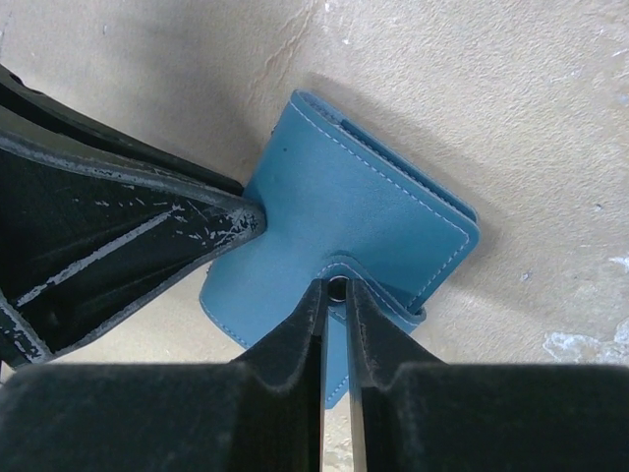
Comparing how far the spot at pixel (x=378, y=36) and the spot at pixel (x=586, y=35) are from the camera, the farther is the spot at pixel (x=378, y=36).
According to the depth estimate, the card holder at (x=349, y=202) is 0.142 metres from the camera.
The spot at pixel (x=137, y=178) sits 0.125 metres from the camera.
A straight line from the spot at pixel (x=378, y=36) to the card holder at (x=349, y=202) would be 0.053 metres long.
